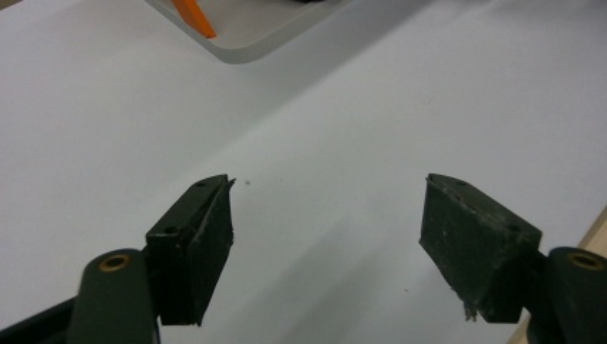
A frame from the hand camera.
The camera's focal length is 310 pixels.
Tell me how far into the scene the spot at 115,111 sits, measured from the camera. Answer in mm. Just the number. 208
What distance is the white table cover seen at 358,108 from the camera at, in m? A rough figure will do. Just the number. 0.18
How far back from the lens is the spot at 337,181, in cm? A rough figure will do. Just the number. 15
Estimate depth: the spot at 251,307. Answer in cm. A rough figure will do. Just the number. 13
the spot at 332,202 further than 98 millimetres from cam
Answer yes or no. Yes
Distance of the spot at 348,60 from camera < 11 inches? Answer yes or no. Yes
